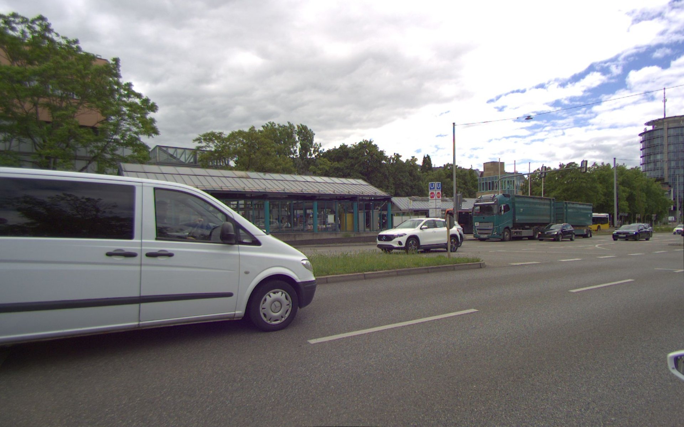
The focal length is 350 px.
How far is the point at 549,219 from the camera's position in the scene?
34.2 metres

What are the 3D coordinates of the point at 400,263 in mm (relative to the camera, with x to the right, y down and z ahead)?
(1492, 1217, 9331)

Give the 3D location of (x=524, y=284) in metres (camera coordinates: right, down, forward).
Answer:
(3.93, 1.43, 7.65)

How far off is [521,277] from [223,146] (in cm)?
2632

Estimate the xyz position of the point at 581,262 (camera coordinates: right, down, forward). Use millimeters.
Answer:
(7672, 1454, 11364)

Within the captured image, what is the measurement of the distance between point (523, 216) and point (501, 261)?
22.5 m

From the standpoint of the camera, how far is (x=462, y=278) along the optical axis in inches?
324

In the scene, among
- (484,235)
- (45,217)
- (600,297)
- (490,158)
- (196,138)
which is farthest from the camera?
(490,158)

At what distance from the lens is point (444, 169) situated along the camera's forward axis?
7980 cm

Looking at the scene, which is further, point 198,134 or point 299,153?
point 299,153

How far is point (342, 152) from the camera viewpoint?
7078cm

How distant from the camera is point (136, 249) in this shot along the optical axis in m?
3.72

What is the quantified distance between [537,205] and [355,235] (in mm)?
19152

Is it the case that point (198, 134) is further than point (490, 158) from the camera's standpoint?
No

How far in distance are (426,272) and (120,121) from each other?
26608mm

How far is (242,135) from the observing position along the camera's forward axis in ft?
100

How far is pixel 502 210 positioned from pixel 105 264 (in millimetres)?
30458

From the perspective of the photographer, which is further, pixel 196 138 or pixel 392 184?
pixel 392 184

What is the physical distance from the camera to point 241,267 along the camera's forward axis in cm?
432

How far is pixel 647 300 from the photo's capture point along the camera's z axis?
6.37 m

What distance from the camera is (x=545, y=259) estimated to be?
12.0 meters

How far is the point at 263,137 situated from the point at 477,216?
20.0 m

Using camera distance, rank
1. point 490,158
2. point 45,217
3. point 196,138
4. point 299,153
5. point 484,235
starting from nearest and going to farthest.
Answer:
point 45,217, point 196,138, point 484,235, point 490,158, point 299,153
